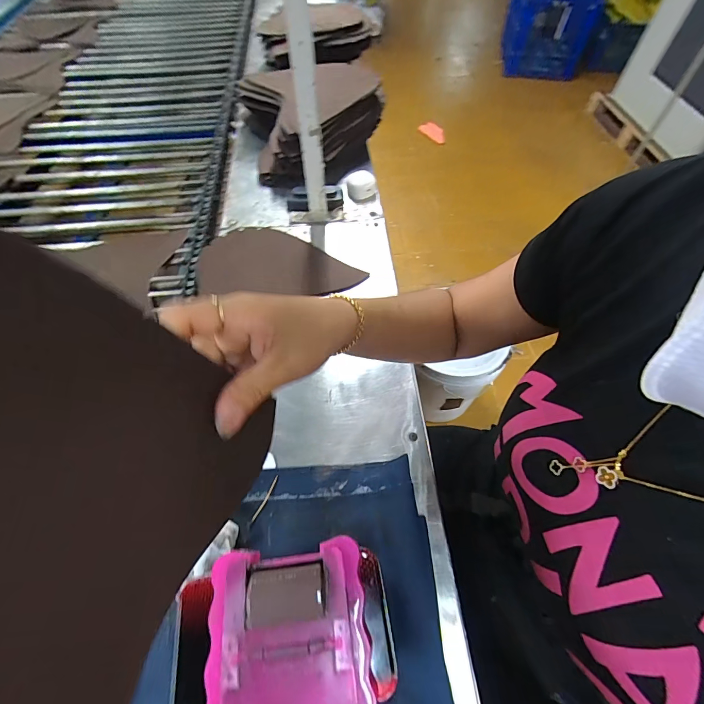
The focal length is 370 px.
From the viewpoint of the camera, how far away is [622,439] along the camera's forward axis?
20.9cm

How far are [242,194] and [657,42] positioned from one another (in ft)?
7.709

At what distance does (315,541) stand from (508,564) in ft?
0.687

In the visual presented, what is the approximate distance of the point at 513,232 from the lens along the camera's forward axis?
1784 millimetres

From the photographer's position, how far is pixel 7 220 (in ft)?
2.312

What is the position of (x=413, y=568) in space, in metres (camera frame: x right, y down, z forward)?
(0.063, 0.223, 0.377)

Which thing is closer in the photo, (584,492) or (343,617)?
(584,492)

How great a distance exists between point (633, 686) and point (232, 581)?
0.812 ft

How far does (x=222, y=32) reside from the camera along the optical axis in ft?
3.869

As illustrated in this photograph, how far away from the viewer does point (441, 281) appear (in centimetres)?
163.9

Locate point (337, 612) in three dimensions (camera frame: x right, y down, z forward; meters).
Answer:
(-0.010, 0.180, 0.253)

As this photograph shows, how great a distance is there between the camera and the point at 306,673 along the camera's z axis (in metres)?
0.234

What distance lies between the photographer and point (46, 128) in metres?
0.904

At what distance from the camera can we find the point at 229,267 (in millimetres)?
637

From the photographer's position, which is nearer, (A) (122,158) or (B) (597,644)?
(B) (597,644)

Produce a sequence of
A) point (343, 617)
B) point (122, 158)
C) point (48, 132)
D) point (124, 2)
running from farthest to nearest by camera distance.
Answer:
point (124, 2), point (48, 132), point (122, 158), point (343, 617)

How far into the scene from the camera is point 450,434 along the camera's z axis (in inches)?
25.35

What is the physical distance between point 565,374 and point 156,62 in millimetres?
1465

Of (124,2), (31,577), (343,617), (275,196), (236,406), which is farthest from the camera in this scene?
(124,2)

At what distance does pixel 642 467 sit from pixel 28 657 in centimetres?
69.0

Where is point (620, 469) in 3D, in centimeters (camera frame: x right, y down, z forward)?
(15.4, 6.7, 21.0)

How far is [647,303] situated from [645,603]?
16.1 cm

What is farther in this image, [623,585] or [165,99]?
[165,99]
